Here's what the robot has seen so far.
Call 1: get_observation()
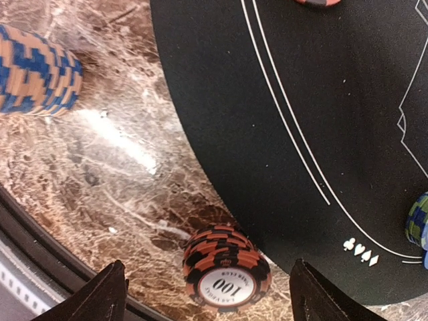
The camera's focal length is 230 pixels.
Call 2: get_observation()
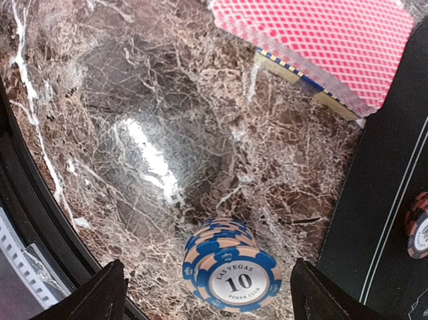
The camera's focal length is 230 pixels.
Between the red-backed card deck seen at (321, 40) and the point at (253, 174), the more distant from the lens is the point at (253, 174).
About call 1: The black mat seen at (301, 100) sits 0.101 metres from the camera.
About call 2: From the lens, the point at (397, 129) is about 0.110 metres away.
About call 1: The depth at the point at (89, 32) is 0.099 metres.
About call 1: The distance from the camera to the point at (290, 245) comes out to 0.118 metres.
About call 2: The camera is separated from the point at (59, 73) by 0.133 metres.
